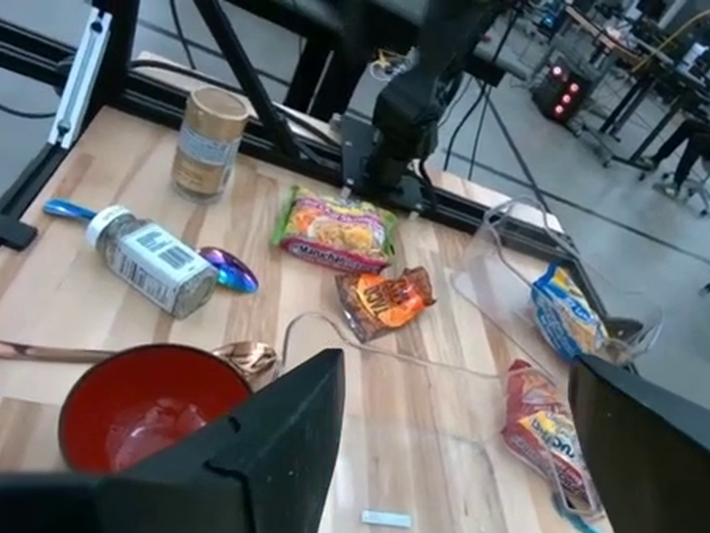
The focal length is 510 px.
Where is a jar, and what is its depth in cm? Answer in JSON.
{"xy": [147, 254], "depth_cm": 42.8}
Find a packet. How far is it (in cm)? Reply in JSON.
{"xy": [385, 301], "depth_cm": 57.8}
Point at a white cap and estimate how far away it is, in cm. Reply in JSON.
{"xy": [115, 210], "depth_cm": 44.1}
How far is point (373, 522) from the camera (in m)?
0.403
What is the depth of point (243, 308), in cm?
49.3
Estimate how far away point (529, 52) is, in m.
5.552
